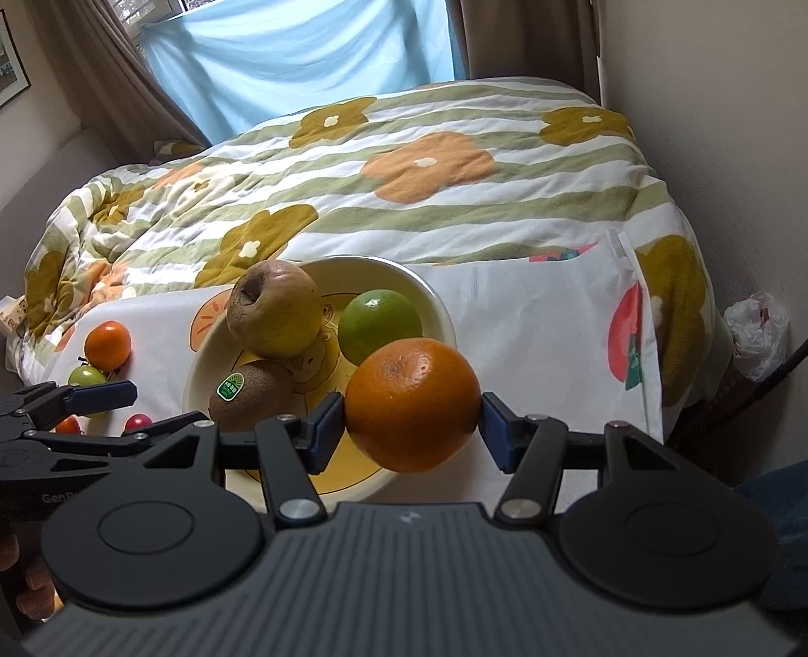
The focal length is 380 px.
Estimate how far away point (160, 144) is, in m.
1.442
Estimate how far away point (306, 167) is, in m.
0.907
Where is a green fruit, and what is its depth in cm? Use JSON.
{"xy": [86, 377], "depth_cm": 27.5}
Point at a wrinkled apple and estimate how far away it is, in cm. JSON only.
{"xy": [275, 311], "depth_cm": 23.8}
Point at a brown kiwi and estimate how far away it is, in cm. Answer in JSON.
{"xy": [250, 389], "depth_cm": 22.6}
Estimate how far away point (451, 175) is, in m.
0.736
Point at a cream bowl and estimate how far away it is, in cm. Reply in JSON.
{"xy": [434, 298], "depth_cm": 25.0}
